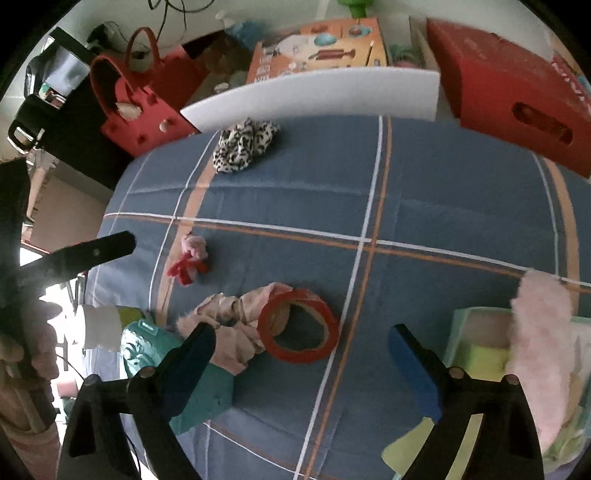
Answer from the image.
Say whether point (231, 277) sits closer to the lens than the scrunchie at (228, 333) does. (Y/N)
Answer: N
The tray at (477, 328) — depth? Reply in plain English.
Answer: Estimated at 0.112 m.
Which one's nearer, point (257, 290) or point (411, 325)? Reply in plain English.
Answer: I'd say point (411, 325).
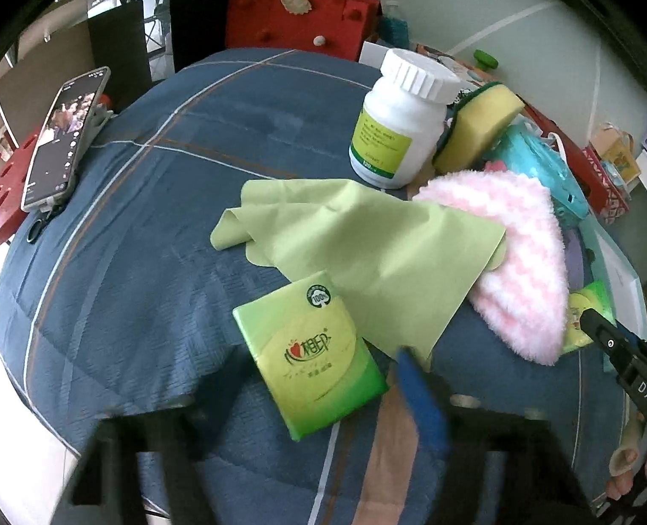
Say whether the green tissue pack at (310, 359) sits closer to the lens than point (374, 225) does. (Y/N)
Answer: Y
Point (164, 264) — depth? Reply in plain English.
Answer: Estimated at 0.128 m.
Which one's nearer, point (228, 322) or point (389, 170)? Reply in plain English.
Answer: I'd say point (228, 322).
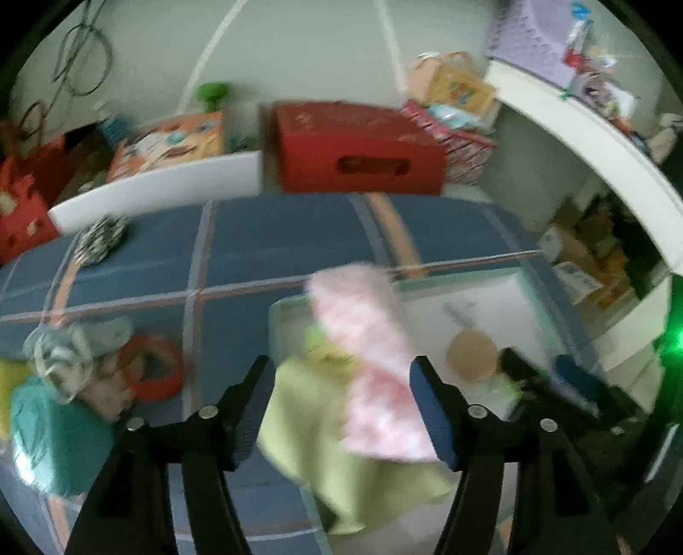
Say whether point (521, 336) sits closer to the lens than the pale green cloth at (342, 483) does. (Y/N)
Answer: N
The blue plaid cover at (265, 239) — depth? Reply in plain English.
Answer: Estimated at 0.278 m.
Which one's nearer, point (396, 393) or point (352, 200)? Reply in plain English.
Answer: I'd say point (396, 393).
